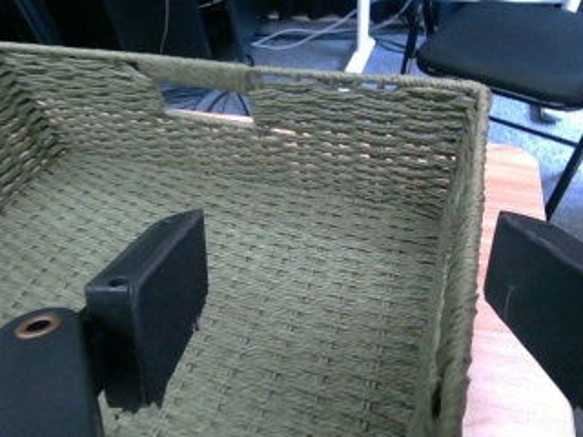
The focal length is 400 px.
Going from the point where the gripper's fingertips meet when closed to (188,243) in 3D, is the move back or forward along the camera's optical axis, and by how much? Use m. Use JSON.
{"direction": "back", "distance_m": 0.025}

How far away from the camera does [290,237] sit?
304 mm

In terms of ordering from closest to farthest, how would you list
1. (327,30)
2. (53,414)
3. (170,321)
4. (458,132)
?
(53,414)
(170,321)
(458,132)
(327,30)

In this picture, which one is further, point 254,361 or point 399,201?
point 399,201

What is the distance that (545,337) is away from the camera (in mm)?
78

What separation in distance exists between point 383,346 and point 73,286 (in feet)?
0.734

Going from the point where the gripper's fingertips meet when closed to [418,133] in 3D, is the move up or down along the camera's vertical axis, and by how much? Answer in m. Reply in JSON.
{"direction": "up", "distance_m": 0.062}

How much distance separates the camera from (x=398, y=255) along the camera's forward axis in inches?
11.07

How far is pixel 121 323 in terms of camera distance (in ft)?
0.217

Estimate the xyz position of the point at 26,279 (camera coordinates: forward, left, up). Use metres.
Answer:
(0.303, 0.199, -0.046)

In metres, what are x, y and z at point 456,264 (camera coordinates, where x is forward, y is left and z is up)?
(0.144, -0.061, -0.017)

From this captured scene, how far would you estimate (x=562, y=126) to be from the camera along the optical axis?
4.134ft

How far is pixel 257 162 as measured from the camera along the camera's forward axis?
32.4 cm

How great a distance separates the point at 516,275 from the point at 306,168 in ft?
0.759

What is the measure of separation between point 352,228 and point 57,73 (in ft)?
0.884

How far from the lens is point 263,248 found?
0.300 m

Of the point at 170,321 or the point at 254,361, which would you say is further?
the point at 254,361

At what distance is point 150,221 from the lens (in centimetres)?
33.1

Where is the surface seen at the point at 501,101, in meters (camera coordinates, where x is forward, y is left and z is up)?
(1.390, -0.758, 0.423)

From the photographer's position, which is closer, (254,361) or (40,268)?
(254,361)

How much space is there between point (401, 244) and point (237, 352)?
0.448ft

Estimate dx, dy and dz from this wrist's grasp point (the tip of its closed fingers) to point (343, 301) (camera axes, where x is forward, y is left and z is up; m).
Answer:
(0.153, -0.022, -0.047)

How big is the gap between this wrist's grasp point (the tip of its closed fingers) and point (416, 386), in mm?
147

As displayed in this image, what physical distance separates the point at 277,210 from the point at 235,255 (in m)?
0.052

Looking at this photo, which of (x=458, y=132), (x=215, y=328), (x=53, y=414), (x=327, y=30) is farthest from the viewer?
(x=327, y=30)

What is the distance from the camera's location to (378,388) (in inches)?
8.86

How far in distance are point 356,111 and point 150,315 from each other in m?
0.212
